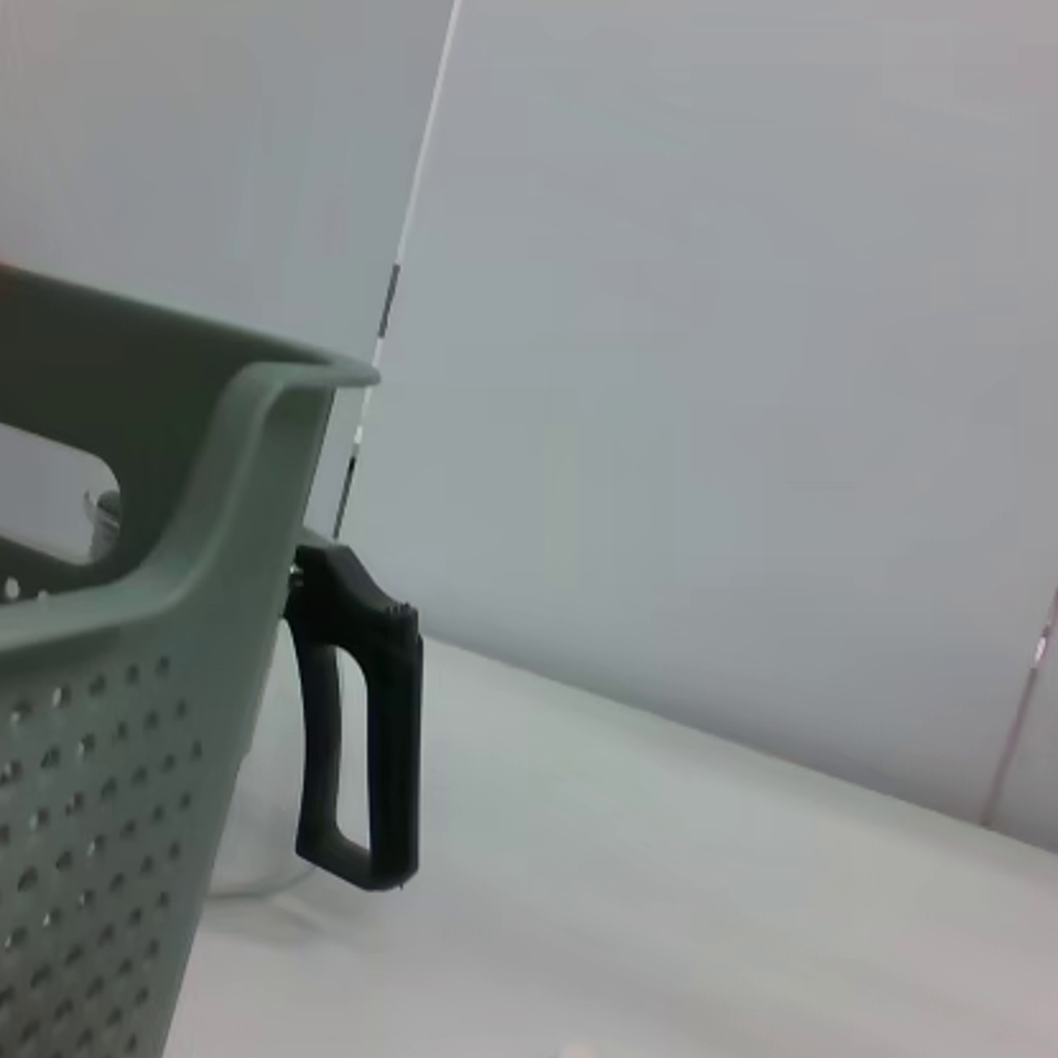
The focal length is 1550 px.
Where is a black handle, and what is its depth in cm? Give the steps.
Pixel: (340, 608)
Opposite edges: (354, 557), (354, 885)
Span in pixels = 885 - 557 = 328 px
Real span ≈ 10.4 cm
Distance = focal length * real span / span in pixels = 1550 * 10.4 / 328 = 49.1 cm
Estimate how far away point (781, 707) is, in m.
0.82
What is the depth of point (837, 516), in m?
0.80
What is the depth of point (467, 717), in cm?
75.5
